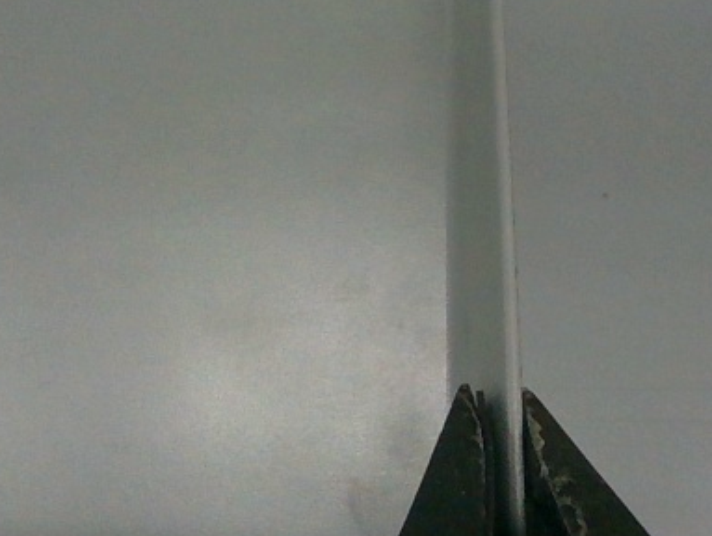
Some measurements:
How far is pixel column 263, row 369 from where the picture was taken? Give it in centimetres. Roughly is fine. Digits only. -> 11
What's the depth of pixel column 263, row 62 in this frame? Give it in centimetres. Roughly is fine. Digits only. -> 13
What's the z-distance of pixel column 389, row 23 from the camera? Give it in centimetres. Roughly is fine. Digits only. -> 13
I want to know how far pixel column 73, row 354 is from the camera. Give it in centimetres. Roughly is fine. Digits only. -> 12
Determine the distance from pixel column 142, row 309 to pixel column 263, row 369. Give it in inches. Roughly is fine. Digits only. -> 1
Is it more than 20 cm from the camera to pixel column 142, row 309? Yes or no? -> no
